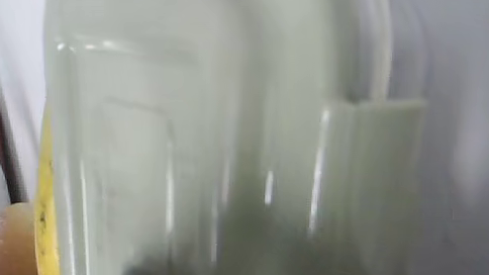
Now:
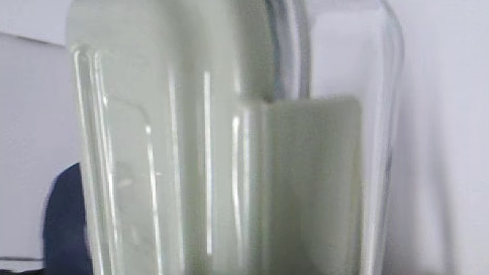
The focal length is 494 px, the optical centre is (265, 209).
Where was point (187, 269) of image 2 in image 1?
moved
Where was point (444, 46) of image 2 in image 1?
out of view
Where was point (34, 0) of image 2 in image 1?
out of view
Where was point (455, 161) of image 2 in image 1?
[29, 47]
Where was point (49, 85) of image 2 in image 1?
out of view
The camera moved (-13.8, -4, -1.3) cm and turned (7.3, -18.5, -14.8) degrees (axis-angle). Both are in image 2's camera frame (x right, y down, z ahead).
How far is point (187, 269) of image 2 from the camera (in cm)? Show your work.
Same point in image 1: it moved, so can't triangulate
Depth by eye ≈ 10.2 cm
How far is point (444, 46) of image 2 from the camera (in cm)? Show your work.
Same point in image 1: out of view, so can't triangulate
Depth by eye ≈ 34.2 cm
